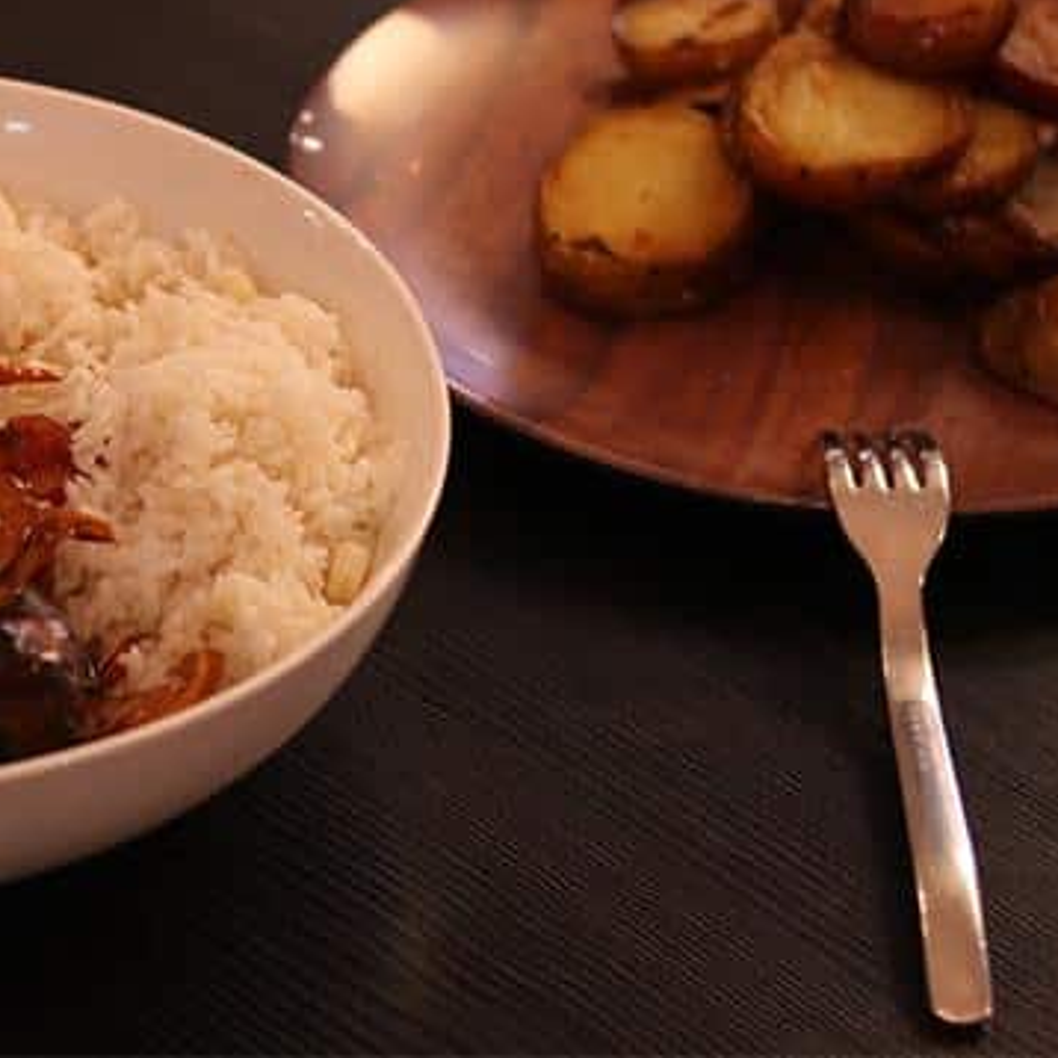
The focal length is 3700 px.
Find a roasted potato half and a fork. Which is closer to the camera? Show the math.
Roasted potato half: at (1000, 234), depth ~ 71.9 cm
Fork: at (929, 793), depth ~ 60.8 cm
Compare the depths: 60.8 < 71.9
Closer: fork
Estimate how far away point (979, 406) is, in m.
0.703
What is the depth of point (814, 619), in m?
0.657
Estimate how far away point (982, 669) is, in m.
0.649
